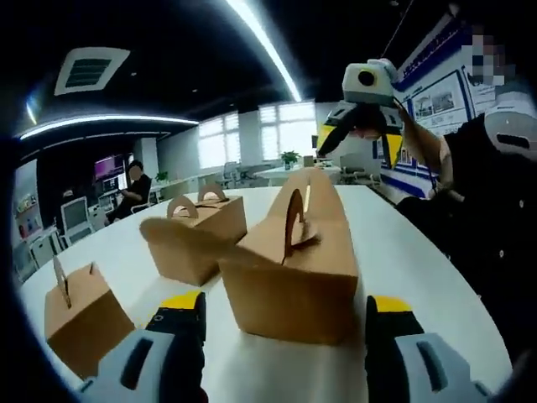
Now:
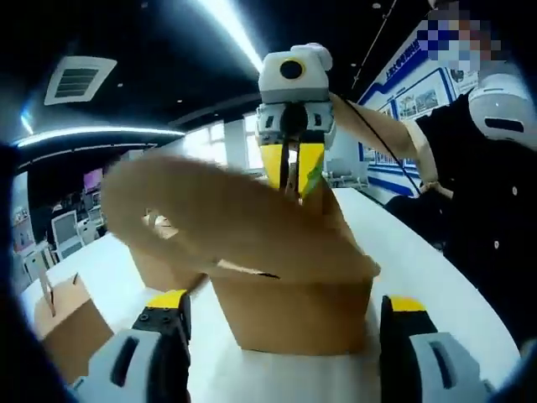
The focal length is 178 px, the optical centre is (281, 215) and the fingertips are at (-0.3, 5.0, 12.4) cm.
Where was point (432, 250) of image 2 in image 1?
[439, 254]
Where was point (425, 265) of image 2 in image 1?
[431, 267]
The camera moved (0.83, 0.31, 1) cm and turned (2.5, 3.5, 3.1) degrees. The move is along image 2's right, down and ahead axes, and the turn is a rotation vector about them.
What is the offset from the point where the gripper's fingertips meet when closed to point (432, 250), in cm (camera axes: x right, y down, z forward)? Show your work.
Match in image 1: (439, 254)
Lens distortion: too large to triangulate
Estimated depth ≈ 21.0 cm
Right of the camera ≈ 24.9 cm
Down from the camera ≈ 5.8 cm
From the fingertips = (right, down, depth) - fingertips = (24.9, 5.8, 21.0) - (-0.3, 5.0, 12.4) = (25.2, 0.8, 8.6) cm
If I closed now, would that point be between the fingertips? no
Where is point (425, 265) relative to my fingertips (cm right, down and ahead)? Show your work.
Match in image 1: (431, 267)
Lens distortion: too large to triangulate
Estimated depth ≈ 18.3 cm
Right of the camera ≈ 20.5 cm
Down from the camera ≈ 7.2 cm
From the fingertips = (right, down, depth) - fingertips = (20.5, 7.2, 18.3) - (-0.3, 5.0, 12.4) = (20.8, 2.2, 5.9) cm
If I closed now, would that point be between the fingertips? no
